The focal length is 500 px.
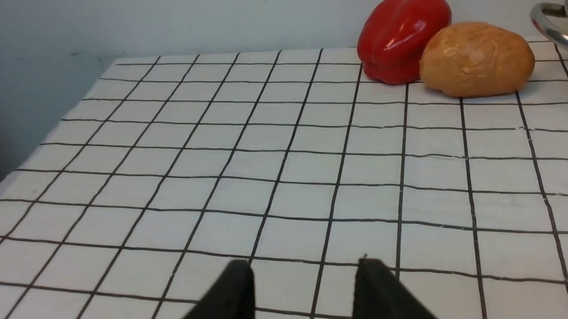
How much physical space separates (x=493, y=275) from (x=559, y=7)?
23.9cm

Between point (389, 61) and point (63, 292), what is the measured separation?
31.0cm

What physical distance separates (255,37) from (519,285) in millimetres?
368

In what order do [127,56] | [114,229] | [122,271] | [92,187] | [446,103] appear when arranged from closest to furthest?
[122,271]
[114,229]
[92,187]
[446,103]
[127,56]

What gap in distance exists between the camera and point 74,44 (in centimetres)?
57.5

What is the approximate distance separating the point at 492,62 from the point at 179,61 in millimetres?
318

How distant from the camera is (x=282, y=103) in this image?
1.506 ft

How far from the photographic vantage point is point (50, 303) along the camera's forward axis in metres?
0.309

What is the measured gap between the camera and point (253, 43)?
0.546 meters

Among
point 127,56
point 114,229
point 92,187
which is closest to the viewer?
point 114,229

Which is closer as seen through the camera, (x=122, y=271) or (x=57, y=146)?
(x=122, y=271)

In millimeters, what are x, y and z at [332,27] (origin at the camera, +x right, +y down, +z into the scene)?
(50, -136, 523)

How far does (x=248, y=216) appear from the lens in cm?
34.8

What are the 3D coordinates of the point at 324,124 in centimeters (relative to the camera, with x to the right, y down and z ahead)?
(3.4, -3.0, 42.5)

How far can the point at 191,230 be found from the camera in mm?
344

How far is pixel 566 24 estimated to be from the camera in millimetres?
378

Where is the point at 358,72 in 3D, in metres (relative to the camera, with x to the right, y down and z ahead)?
(0.072, -0.084, 0.486)

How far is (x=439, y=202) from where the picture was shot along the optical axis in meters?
0.336

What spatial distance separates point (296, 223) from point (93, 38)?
0.363 m

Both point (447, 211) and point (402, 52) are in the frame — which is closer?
point (447, 211)

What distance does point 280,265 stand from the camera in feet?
1.015

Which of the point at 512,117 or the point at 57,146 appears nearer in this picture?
the point at 512,117

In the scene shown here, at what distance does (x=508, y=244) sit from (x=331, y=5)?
305 millimetres
